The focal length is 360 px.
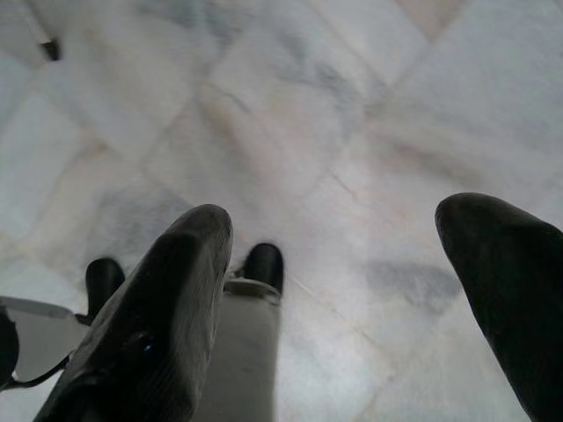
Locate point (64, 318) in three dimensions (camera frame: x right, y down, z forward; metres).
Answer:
(-0.244, 0.127, 0.397)

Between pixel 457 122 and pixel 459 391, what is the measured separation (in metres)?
0.48

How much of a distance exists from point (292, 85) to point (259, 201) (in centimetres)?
22.0

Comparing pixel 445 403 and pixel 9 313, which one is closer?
pixel 9 313

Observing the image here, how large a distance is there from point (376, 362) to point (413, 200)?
0.30 metres

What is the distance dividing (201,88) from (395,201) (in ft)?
1.34

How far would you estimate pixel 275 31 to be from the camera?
655 mm

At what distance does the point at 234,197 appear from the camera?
64.9 centimetres

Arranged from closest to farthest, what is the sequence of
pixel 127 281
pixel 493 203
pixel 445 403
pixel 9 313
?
pixel 127 281 → pixel 493 203 → pixel 9 313 → pixel 445 403

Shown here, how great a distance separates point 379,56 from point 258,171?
12.01 inches

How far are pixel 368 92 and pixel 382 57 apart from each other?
70mm

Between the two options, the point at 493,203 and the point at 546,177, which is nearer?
the point at 493,203

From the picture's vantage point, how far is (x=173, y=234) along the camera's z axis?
76 millimetres

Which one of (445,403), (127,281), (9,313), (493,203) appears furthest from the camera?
(445,403)

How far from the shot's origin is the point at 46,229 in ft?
2.14

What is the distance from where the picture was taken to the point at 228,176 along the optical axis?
25.59 inches

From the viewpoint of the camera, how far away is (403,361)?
0.63 m

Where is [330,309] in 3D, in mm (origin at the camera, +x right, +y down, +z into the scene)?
(85, 186, 638)

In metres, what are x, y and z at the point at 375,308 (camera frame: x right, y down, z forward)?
(0.165, 0.184, 0.637)

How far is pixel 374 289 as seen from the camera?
63.8 cm

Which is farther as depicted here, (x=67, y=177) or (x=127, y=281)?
(x=67, y=177)

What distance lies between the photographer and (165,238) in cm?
7.4

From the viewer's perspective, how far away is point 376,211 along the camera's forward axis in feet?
2.11
